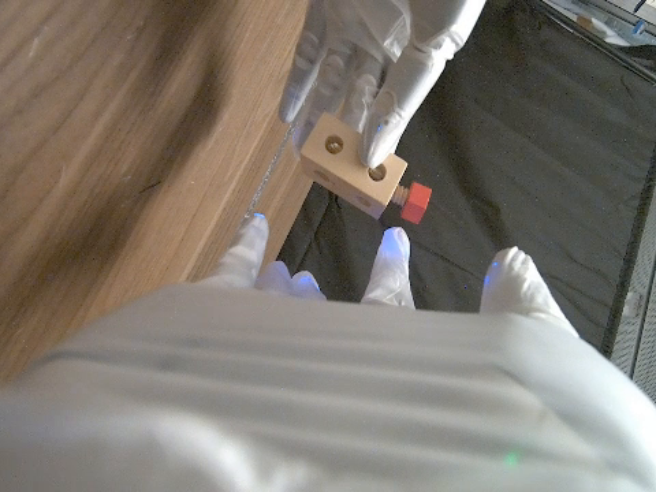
How far apart are the red-headed screw seen at x=414, y=202 and the surface at x=536, y=263 in real space, point to point (centimetres)? Roughly is fine.
=> Around 69 cm.
The surface at x=577, y=167 is it farther from camera than the red-headed screw seen at x=414, y=202? Reply YES or NO.
=> YES.
how far behind the surface at x=137, y=30, depth-wise, is the surface at x=536, y=263 (centimetres)? Roughly is fine.
=> Around 51 cm.
What is the distance between the camera and the surface at x=257, y=175 (centimetres)? Roughly is fine.
=> Around 42 cm.
From this vantage point, how far off is the surface at x=183, y=185 (centimetres)? Roughly is fine.
=> Around 29 cm.
I want to know how far the surface at x=410, y=134 is from the camera. [centimetres] Roughly is fine.
=> Around 78 cm.
